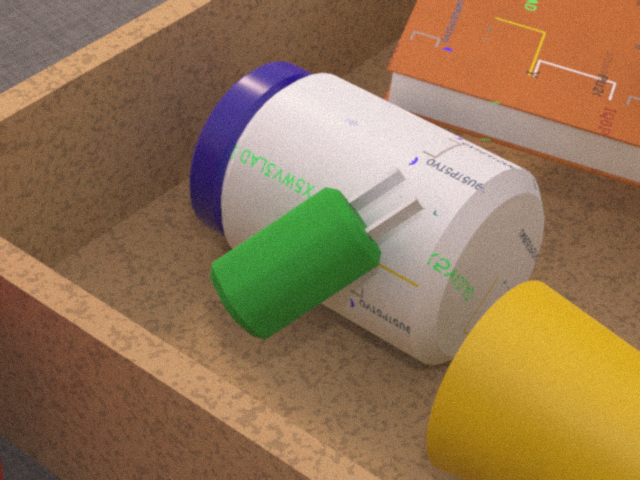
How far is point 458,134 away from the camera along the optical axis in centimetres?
64.8

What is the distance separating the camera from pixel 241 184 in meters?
0.54

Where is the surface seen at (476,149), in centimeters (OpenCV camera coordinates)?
(5.1, -2.9, 52.7)

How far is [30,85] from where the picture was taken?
54.2 centimetres

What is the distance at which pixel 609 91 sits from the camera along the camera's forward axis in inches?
21.98

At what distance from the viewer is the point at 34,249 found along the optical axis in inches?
22.37

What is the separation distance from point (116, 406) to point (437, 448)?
95mm

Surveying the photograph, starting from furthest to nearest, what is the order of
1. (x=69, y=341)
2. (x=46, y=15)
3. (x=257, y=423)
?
(x=46, y=15)
(x=69, y=341)
(x=257, y=423)

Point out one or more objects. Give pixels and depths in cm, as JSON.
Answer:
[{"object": "plug", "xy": [305, 257], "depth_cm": 48.6}]

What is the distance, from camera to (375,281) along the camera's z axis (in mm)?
513

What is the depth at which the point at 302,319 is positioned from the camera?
56.2 centimetres

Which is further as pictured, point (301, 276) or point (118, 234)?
point (118, 234)

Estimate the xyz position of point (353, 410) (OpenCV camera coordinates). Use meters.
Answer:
(0.011, 0.056, 0.530)

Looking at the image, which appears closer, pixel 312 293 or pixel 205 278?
pixel 312 293

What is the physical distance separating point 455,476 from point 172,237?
158 millimetres

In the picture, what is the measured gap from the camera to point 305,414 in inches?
20.78

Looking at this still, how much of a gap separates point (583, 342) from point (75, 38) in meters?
0.32

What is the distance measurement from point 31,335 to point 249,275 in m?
0.07
